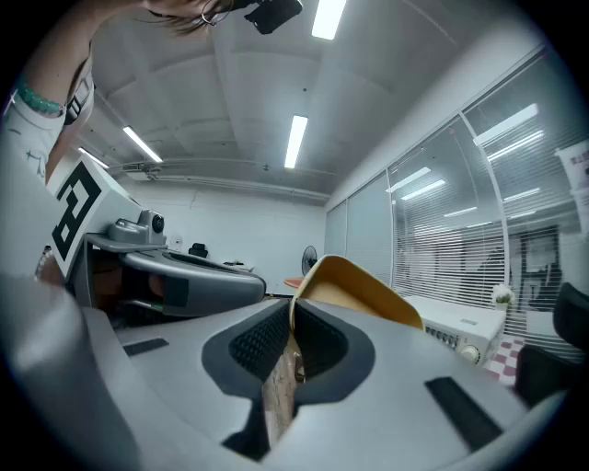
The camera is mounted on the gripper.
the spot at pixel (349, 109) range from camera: 1.81 m
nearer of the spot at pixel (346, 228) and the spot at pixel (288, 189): the spot at pixel (346, 228)
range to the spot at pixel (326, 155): 2.97 m
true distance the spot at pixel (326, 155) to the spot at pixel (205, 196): 3.34 m
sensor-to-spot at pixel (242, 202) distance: 3.51 m
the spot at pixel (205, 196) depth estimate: 3.39 m
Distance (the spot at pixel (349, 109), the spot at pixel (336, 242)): 2.55 m
